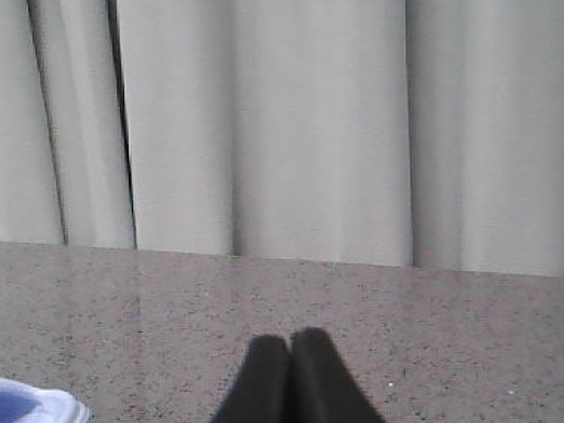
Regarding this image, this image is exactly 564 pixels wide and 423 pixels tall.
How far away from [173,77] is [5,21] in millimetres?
170

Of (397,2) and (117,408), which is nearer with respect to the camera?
(117,408)

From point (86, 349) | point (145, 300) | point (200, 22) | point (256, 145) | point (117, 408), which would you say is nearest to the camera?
point (117, 408)

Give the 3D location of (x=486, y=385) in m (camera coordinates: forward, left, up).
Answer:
(0.459, -0.128, -0.109)

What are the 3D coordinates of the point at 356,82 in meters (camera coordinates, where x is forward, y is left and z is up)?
(0.614, -0.063, 0.111)

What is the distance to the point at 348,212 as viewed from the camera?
0.648 m

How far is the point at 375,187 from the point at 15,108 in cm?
34.8

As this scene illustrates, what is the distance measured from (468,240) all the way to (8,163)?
0.442 meters

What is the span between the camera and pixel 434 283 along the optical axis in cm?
61.6

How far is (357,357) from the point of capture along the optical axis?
495mm

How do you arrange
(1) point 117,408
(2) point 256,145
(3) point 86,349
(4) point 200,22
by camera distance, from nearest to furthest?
(1) point 117,408, (3) point 86,349, (4) point 200,22, (2) point 256,145

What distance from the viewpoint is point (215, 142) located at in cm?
66.4

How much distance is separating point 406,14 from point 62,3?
0.307m

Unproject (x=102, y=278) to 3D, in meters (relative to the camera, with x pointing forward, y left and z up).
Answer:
(0.632, 0.155, -0.058)

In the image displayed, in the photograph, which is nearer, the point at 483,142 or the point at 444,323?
the point at 444,323

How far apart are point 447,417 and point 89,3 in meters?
0.462

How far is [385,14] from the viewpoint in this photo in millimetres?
599

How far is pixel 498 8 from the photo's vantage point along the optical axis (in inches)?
22.85

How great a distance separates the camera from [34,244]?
28.48 inches

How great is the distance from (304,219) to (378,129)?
0.381 ft

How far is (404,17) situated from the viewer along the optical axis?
61.6cm

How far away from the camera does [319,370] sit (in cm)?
9.8

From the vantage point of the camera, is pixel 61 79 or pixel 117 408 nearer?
pixel 117 408
